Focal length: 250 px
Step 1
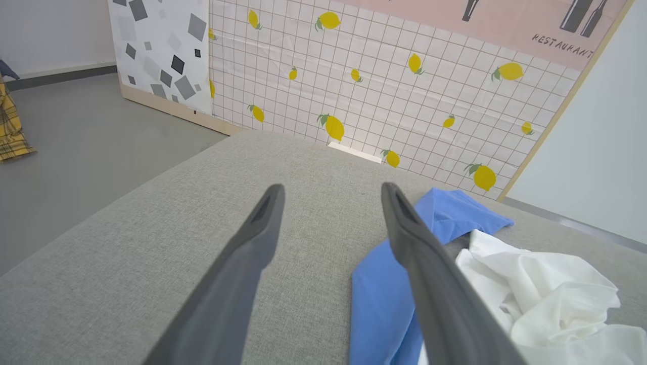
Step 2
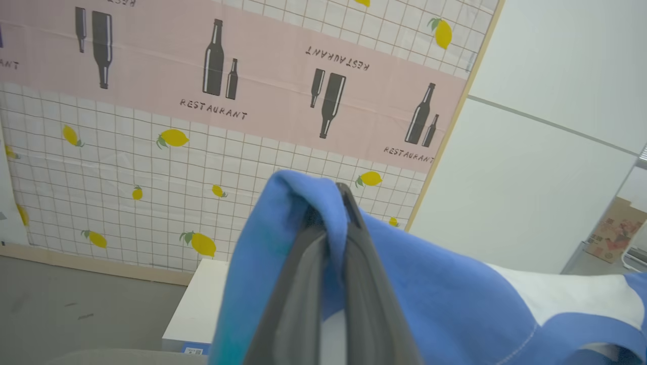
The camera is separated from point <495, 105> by 937 millimeters.
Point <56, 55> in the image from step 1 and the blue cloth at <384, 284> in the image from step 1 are 1940 millimeters apart.
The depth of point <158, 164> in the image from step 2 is 696 millimeters.
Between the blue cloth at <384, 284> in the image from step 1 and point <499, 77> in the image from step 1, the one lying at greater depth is point <499, 77> in the image from step 1.
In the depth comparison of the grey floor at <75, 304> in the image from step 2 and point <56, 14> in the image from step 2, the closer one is point <56, 14> in the image from step 2.
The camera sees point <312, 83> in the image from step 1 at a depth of 916 millimeters.
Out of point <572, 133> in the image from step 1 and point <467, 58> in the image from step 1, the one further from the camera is point <572, 133> in the image from step 1.
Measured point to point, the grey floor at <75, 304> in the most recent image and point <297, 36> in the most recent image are 1044 millimeters apart.
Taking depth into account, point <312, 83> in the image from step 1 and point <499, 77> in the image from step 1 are 607 millimeters apart.
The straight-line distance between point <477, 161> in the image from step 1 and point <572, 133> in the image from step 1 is 409 millimeters.
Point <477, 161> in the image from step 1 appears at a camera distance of 876 millimeters.
